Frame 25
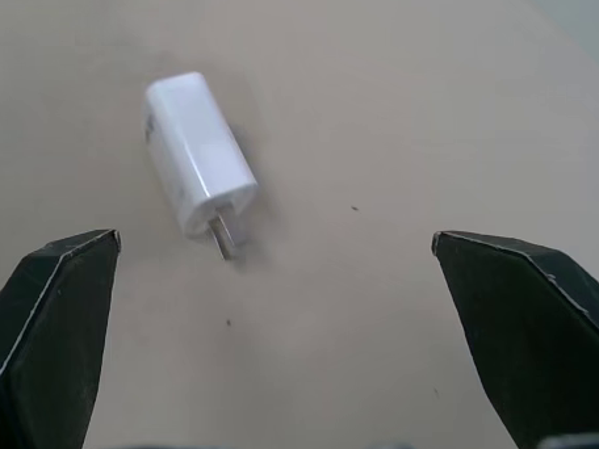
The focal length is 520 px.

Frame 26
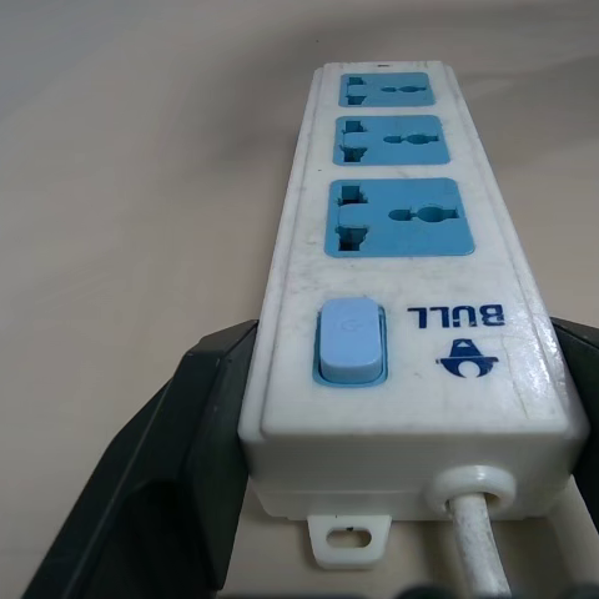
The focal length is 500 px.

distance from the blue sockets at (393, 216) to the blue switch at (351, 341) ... 5 cm
